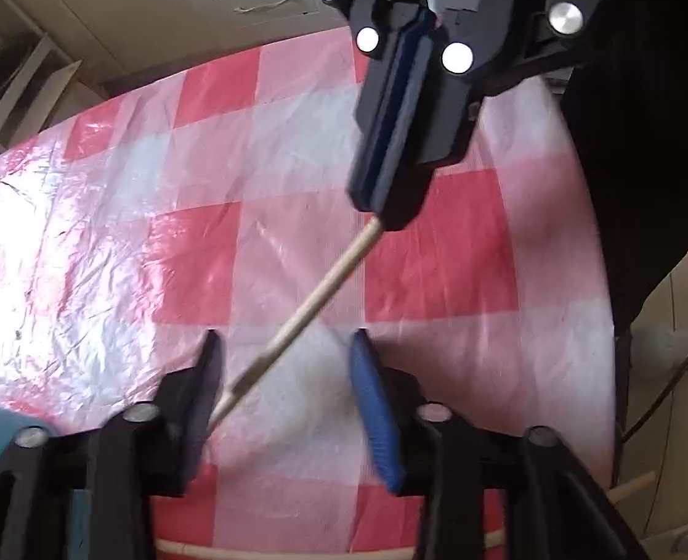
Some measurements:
Of the spot at (x=380, y=129) and the spot at (x=241, y=419), which has the smaller depth?
Answer: the spot at (x=380, y=129)
Estimate the distance between the camera and the spot at (x=230, y=153). (Unit: inches) A rough figure will do.
Answer: 7 inches
Which would the camera see as farther away: the spot at (x=4, y=299) or the spot at (x=197, y=507)?
Answer: the spot at (x=4, y=299)
How do the spot at (x=181, y=198) and the spot at (x=194, y=547) compare, which is closer to the camera?
Answer: the spot at (x=194, y=547)
Not the pixel distance, the real one: how far is the spot at (x=4, y=299) from the spot at (x=230, y=153) in inches? A rough figure will do.
Answer: 8 inches
